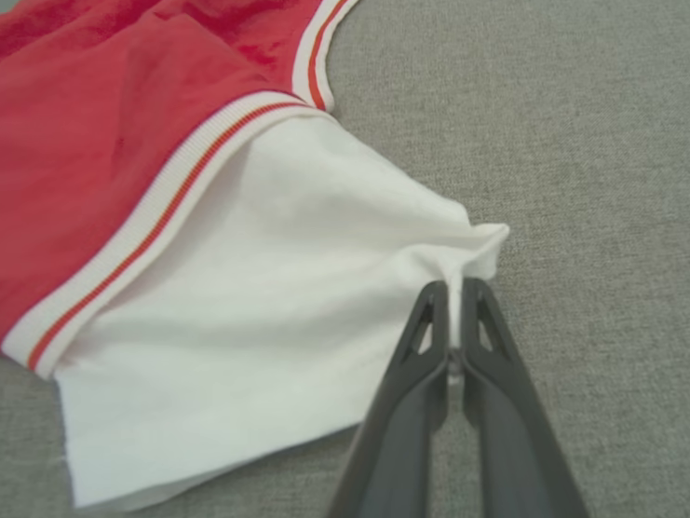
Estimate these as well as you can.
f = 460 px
How far back from the lens is the spot at pixel (159, 452)? Roughly is fine. Answer: About 5 inches from the camera.
Who's closer to the camera, the spot at pixel (342, 102) or the spot at pixel (41, 282)? Answer: The spot at pixel (41, 282) is in front.
how far away is the spot at pixel (153, 249) from the camera in this shot
Roughly is fine. Answer: About 6 inches.
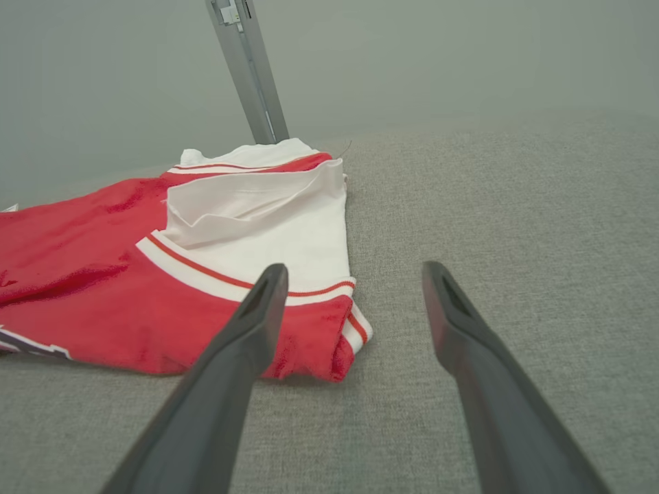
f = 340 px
How far back from the lens is the spot at pixel (262, 114)? Roughly is fine. Answer: About 25 inches from the camera.
Who's closer to the camera, the spot at pixel (390, 169) or the spot at pixel (473, 364)? Answer: The spot at pixel (473, 364) is in front.
how far away is the spot at pixel (50, 86) from the camera in this shot
Roughly is fine. Answer: About 24 inches.
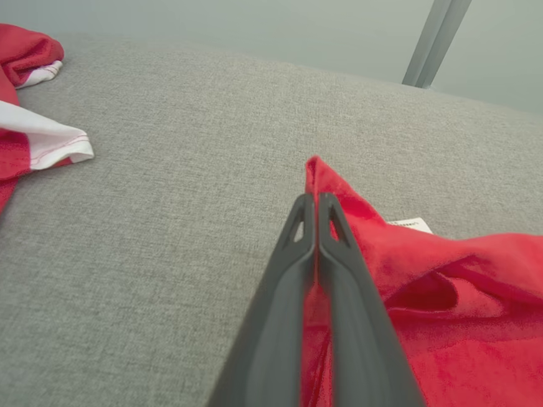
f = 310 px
How far back from the lens is the spot at pixel (165, 313)? Roughly is fine. Answer: About 5 inches from the camera.
Who's closer to the camera, the spot at pixel (341, 138) or the spot at pixel (190, 299)? Answer: The spot at pixel (190, 299) is in front.
how far away is the spot at pixel (63, 324) from the camera in this shot
Roughly is fine. Answer: About 5 inches.
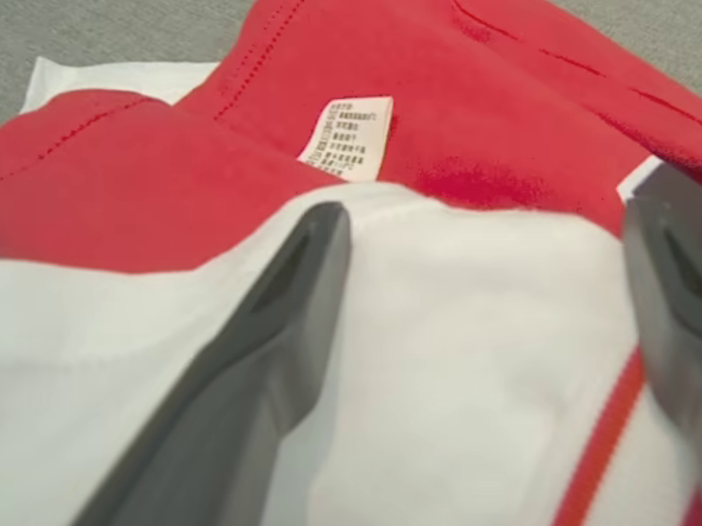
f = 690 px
How far back from the lens is the spot at pixel (258, 433)? Roughly is fine. Answer: About 3 inches from the camera.
how far away is the spot at pixel (187, 480) from the camera in this shot
Roughly is fine. Answer: About 3 inches.
